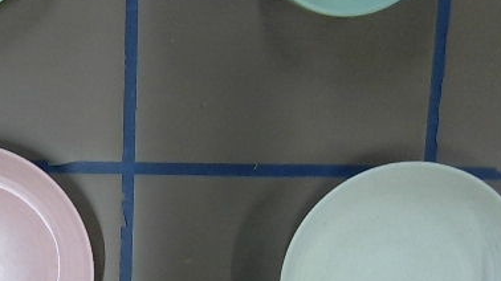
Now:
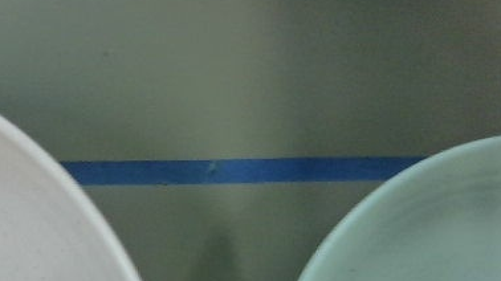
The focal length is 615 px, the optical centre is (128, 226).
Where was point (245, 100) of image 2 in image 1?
[233, 138]
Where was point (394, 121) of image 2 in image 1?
[304, 152]
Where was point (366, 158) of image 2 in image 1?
[289, 170]
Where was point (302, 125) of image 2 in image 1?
[260, 152]
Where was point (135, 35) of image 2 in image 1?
[181, 103]
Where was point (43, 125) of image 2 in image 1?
[133, 146]
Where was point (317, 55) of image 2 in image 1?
[270, 118]
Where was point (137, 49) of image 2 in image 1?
[181, 111]
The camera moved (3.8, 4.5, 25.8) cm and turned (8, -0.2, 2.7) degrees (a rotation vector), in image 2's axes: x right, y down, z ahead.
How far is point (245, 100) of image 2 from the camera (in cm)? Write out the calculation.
Match in image 1: (233, 138)
Lens distortion: small
With the camera's turn undone = (233, 138) rotated by (-8, 0.2, -2.7) degrees = (232, 220)
Disparity in y = 220 - 100 = 120 px
Pixels from centre = 220 - 226 = -6 px
Depth = (focal length × move down - pixels from centre × move ahead) / disparity = (615 × 4.5 - (-6) × 25.8) / 120 = (2767.5 - (-154.8)) / 120 = 2922.3 / 120 = 24.4 cm
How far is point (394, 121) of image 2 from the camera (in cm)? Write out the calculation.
Match in image 1: (304, 152)
Lens distortion: small
With the camera's turn undone = (304, 152) rotated by (-8, 0.2, -2.7) degrees = (303, 230)
Disparity in y = 230 - 121 = 109 px
Pixels from centre = 230 - 226 = 4 px
Depth = (focal length × move down - pixels from centre × move ahead) / disparity = (615 × 4.5 - 4 × 25.8) / 109 = (2767.5 - 103.2) / 109 = 2664.3 / 109 = 24.4 cm
